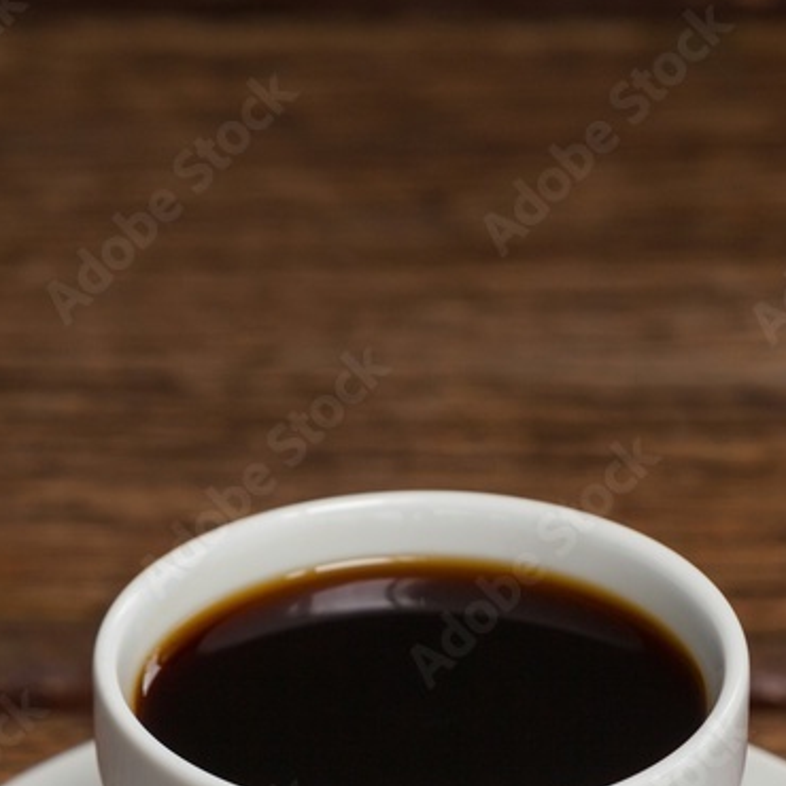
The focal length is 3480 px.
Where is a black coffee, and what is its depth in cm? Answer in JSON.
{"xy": [421, 689], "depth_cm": 48.0}
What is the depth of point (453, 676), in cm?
48.4
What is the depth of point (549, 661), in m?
0.485
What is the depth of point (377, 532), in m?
0.503
